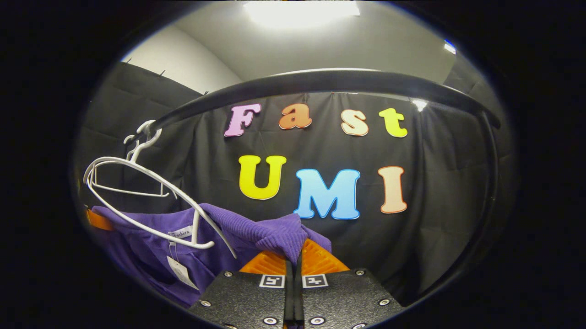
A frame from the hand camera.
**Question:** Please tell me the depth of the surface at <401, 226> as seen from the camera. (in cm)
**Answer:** 59.3 cm.

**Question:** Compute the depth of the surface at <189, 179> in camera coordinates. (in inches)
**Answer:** 35.4 in.

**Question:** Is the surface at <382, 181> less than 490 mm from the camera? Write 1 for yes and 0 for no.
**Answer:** 0

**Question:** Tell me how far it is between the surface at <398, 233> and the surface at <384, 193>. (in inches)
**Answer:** 11.4 in.

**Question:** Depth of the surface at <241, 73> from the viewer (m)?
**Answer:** 1.968 m.

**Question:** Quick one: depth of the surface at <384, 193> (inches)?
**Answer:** 26.8 in.

